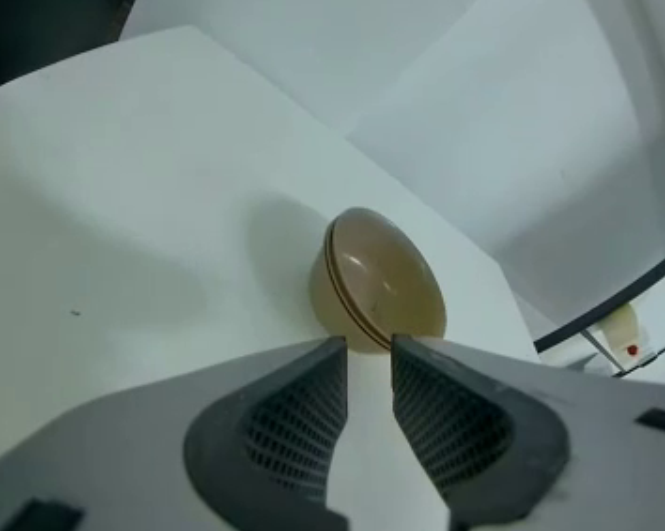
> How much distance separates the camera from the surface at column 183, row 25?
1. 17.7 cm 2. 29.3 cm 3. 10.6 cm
2.
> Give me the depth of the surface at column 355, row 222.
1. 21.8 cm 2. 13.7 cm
1.
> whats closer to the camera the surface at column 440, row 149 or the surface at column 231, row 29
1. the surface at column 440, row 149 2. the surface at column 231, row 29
2.
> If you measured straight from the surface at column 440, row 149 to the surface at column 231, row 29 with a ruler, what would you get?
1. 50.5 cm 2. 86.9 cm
1.
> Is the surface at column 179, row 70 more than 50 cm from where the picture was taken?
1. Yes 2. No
2.
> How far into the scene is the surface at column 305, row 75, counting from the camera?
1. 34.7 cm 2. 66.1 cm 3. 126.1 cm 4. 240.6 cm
1.
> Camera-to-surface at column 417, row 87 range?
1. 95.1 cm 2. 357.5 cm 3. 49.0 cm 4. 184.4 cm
3.
